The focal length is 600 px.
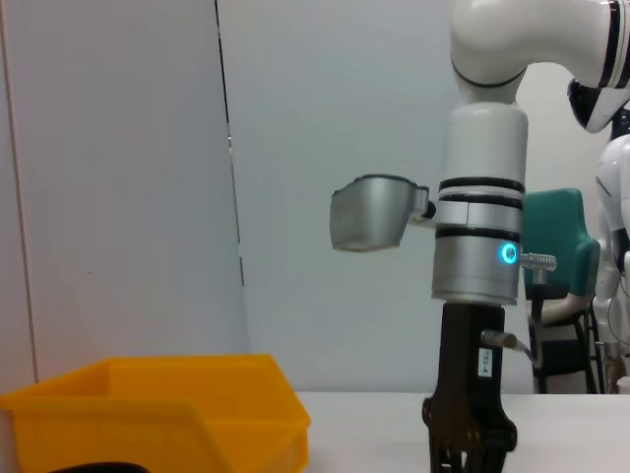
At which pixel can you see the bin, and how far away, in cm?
[157,404], 43.6 cm

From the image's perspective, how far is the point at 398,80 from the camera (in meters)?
0.818

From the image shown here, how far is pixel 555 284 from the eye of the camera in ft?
5.533

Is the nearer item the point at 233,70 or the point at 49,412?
the point at 49,412

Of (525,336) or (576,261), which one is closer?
(525,336)

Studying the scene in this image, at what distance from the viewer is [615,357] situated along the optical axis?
2188 millimetres

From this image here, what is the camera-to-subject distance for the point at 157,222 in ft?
2.342

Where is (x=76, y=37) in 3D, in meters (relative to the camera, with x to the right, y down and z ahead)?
(-0.232, -0.201, 0.605)

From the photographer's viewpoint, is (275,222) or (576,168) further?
(576,168)

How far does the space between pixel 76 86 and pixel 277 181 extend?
0.341m

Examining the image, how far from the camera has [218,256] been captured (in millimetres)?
847

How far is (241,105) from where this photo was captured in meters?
0.891

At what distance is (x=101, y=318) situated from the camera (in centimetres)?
61.6

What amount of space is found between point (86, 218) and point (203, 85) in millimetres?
314

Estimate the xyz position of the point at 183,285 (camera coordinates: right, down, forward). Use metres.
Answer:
(-0.158, 0.059, 0.761)

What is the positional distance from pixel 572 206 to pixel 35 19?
1.560m

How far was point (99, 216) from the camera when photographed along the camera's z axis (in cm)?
62.2

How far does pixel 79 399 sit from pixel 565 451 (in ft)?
1.451
